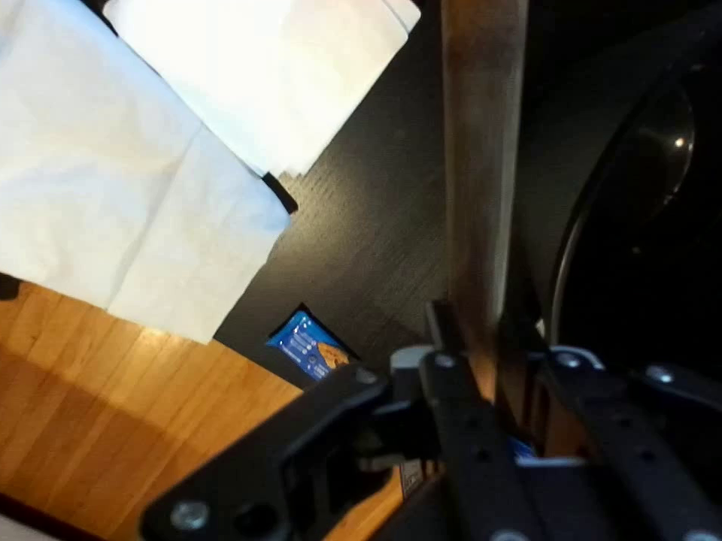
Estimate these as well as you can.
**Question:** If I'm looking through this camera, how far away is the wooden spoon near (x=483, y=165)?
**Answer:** Approximately 142 millimetres.

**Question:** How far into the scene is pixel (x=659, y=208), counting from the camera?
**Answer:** Approximately 490 millimetres.

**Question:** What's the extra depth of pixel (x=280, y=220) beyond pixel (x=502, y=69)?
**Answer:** Approximately 325 millimetres.

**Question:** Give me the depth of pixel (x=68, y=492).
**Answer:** Approximately 1573 millimetres.

